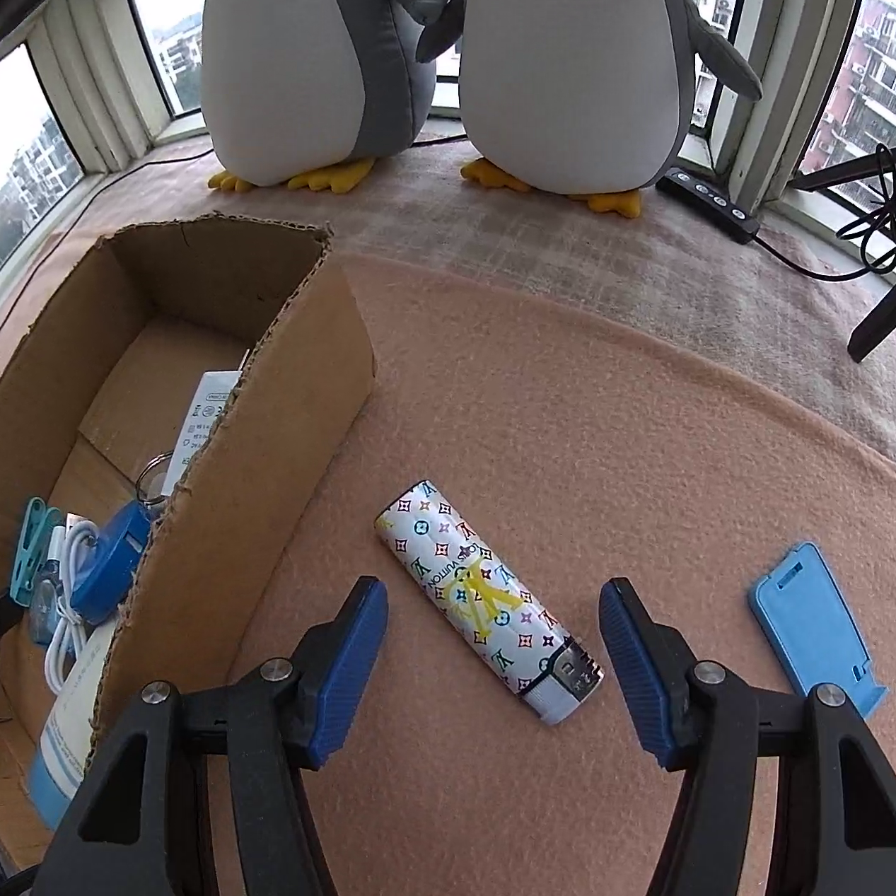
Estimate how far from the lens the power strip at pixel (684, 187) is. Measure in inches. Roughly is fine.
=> 8 inches
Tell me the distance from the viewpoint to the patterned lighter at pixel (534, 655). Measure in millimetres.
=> 113 millimetres
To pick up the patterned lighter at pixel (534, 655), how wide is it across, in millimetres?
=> 23 millimetres
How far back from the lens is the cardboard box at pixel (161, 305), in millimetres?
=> 168 millimetres
